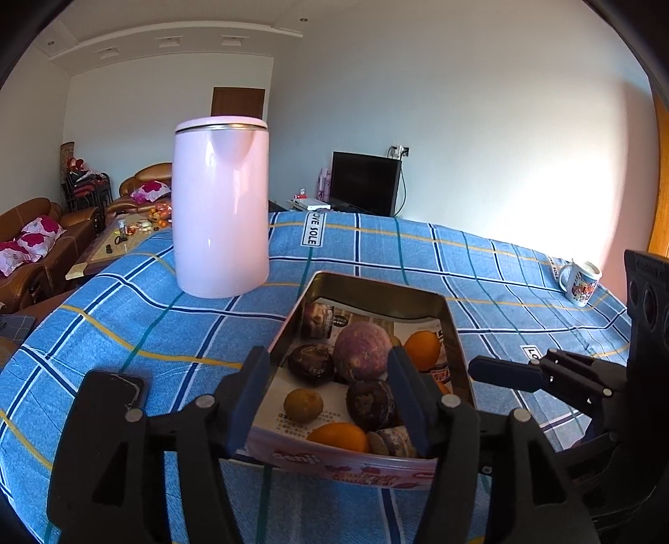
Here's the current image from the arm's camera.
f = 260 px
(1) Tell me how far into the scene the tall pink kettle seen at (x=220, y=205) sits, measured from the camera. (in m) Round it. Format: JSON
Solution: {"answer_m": 0.26}
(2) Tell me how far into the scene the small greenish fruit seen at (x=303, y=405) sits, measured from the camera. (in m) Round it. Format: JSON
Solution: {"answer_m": 0.16}
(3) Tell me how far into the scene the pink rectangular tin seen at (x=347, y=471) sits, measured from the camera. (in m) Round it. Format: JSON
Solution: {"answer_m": 0.12}
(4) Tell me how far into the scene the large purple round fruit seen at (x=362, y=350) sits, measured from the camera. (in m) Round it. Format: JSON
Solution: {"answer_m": 0.18}
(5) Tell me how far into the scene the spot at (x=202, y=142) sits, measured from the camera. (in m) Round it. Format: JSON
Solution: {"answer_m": 0.21}
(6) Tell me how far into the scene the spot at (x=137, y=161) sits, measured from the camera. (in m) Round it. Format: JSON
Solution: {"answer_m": 2.67}
